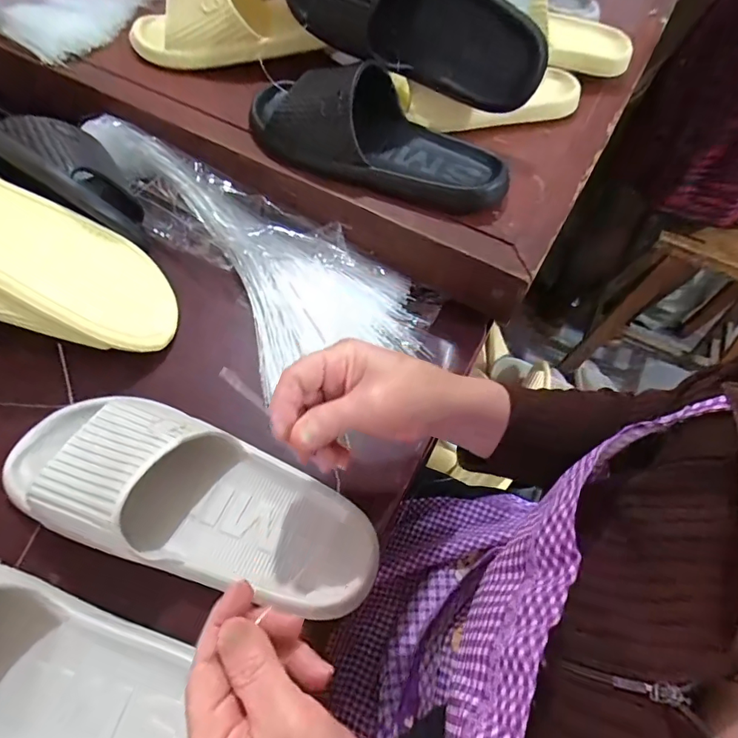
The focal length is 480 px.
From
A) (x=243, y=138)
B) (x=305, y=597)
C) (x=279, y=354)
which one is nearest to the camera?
(x=305, y=597)

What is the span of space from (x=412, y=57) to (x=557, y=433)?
39.1cm

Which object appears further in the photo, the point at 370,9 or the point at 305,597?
the point at 370,9

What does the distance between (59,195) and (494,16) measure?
40.2 centimetres

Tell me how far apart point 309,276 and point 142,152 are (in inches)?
9.26

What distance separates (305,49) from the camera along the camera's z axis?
0.525 metres

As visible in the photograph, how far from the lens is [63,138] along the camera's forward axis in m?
0.445

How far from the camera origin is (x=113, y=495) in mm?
300

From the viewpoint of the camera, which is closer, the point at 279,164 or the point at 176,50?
the point at 279,164

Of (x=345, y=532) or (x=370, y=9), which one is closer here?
(x=345, y=532)

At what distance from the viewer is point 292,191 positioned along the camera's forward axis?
48.4cm

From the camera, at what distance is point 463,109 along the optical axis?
1.649ft

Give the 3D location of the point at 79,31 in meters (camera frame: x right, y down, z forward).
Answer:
(-0.332, -0.387, 0.548)

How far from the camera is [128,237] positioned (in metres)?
0.440

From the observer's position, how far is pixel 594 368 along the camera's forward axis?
4.294 feet

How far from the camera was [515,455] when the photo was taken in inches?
14.75

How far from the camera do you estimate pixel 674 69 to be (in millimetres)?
759

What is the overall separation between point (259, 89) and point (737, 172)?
0.869 metres

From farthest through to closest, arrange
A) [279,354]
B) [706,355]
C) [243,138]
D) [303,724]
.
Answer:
[706,355], [243,138], [279,354], [303,724]

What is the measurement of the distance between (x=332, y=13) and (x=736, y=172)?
810 millimetres

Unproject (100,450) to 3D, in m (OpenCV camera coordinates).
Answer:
(-0.187, 0.057, 0.334)

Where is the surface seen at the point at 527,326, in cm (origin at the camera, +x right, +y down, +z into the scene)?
(46.4, -12.5, 140.0)

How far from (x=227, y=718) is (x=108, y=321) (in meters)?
0.315
